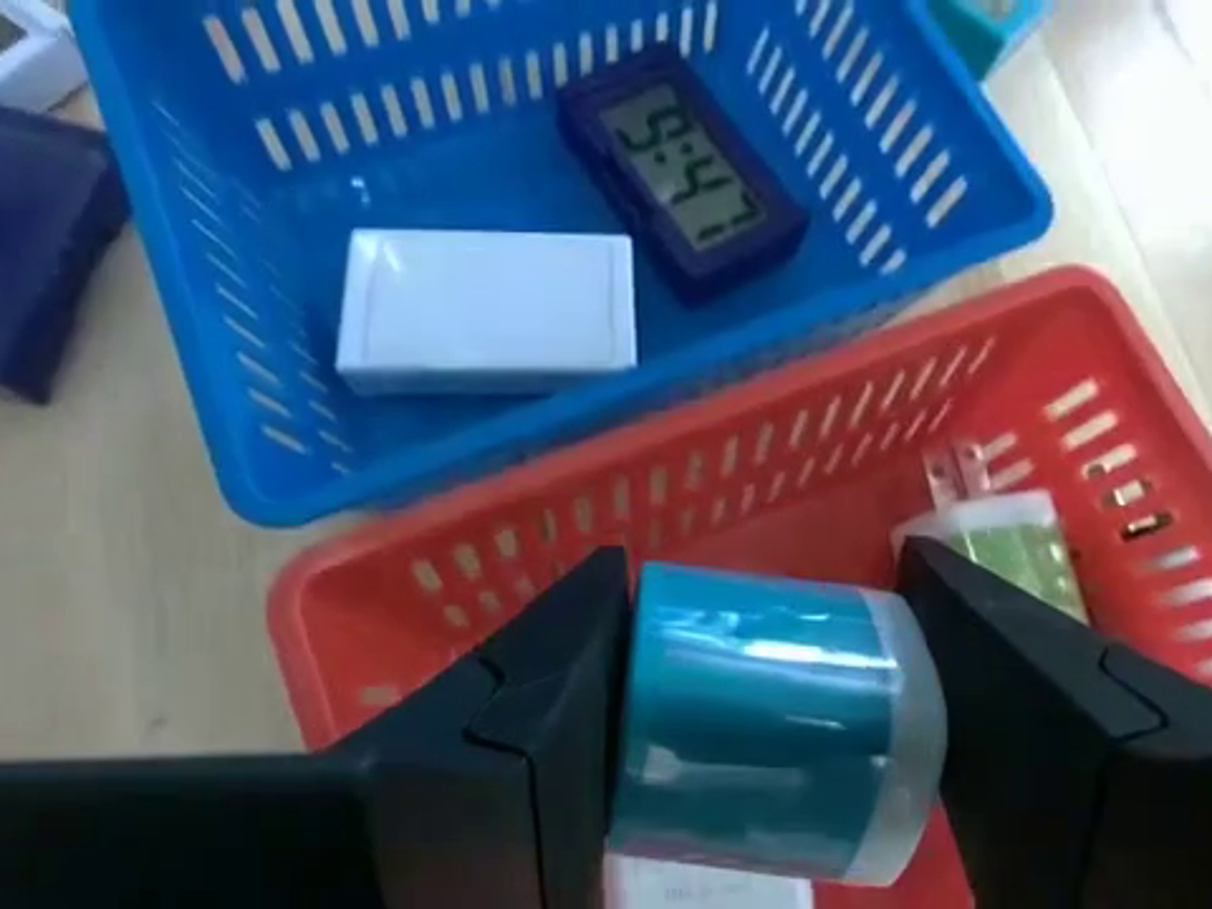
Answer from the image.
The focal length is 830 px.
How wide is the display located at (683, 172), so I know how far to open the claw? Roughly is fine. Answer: Around 3 cm, I'd say.
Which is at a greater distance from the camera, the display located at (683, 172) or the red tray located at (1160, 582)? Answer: The more distant is the display.
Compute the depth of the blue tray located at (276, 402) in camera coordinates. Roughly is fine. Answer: Close to 15 cm.
